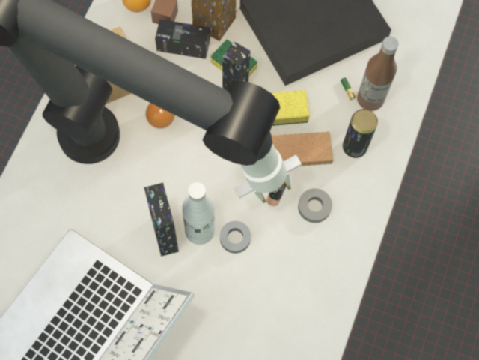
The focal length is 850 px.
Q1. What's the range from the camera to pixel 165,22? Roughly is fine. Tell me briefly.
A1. Close to 1.8 meters.

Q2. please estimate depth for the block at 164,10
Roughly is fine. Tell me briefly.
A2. About 1.8 meters from the camera.

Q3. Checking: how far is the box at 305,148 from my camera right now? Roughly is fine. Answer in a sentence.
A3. The box at 305,148 sits about 1.8 meters away.

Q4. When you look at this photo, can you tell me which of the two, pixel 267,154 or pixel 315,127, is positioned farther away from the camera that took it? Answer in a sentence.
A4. Pixel 315,127 is deeper.

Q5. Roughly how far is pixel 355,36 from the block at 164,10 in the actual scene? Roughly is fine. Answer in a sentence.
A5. I get 0.4 meters.

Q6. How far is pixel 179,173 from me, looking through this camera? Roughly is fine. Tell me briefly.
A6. Close to 1.8 meters.

